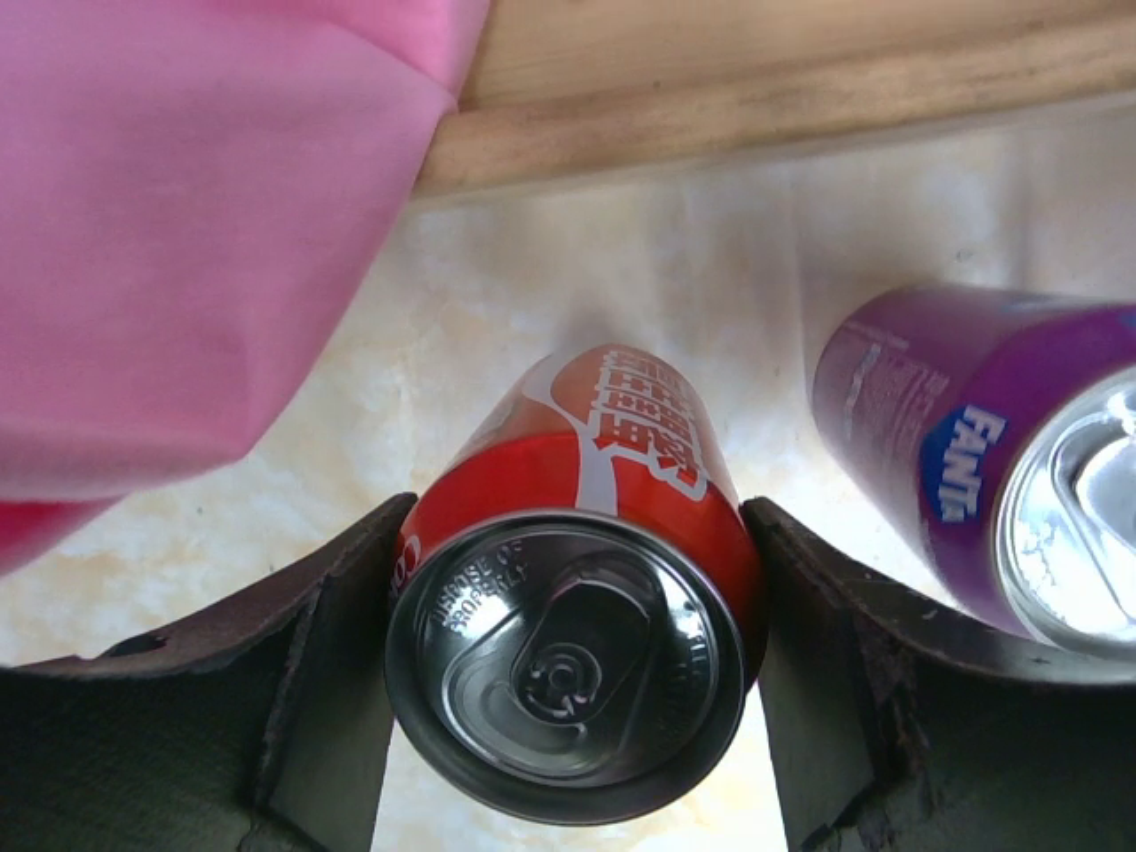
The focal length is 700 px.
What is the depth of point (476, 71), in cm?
20.3
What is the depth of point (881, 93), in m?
0.151
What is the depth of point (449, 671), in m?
0.034
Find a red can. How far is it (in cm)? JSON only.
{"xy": [577, 622], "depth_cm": 8.4}
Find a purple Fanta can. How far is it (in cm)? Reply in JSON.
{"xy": [977, 407], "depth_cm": 11.8}
